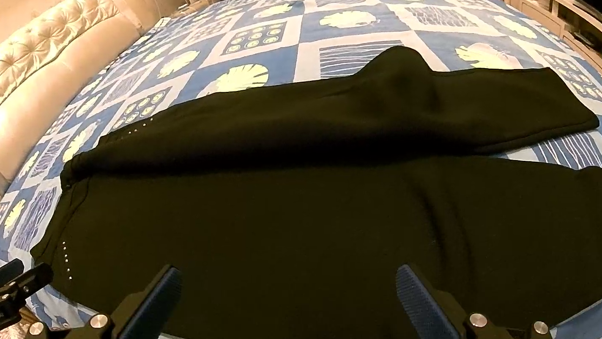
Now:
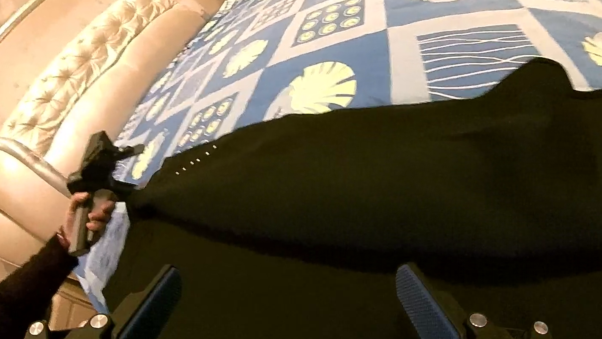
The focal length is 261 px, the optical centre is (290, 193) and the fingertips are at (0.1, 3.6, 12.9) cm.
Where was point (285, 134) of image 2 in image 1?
[213, 103]
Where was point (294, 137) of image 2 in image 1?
[220, 104]
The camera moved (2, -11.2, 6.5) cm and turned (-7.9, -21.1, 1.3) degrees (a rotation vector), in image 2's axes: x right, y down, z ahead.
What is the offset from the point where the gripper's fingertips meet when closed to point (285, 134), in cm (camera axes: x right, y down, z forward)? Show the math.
In image 1: (213, 103)
Lens distortion: too large to triangulate
Estimated depth: about 28.7 cm
Right of the camera = (x - centre x) * depth / focal length = (285 - 290) * 28.7 / 261 = -0.5 cm
Down from the camera = (y - centre y) * depth / focal length = (134 - 193) * 28.7 / 261 = -6.5 cm
Offset = (right, down, depth) - fingertips = (-0.5, -6.5, 28.7) - (0.1, 3.6, 12.9) = (-0.6, -10.1, 15.8) cm
Between the fingers? no
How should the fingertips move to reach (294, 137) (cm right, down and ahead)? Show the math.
In image 1: (220, 104)
Lens distortion: too large to triangulate
Estimated depth: about 27.4 cm
Right of the camera = (x - centre x) * depth / focal length = (294 - 290) * 27.4 / 261 = 0.4 cm
Down from the camera = (y - centre y) * depth / focal length = (137 - 193) * 27.4 / 261 = -5.9 cm
Offset = (right, down, depth) - fingertips = (0.4, -5.9, 27.4) - (0.1, 3.6, 12.9) = (0.3, -9.5, 14.5) cm
Between the fingers? no
